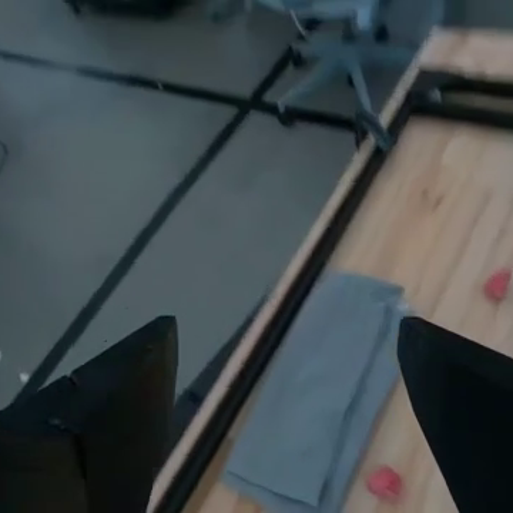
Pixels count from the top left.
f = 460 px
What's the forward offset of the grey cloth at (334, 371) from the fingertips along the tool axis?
30.7 centimetres
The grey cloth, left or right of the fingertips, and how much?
7.7 centimetres right
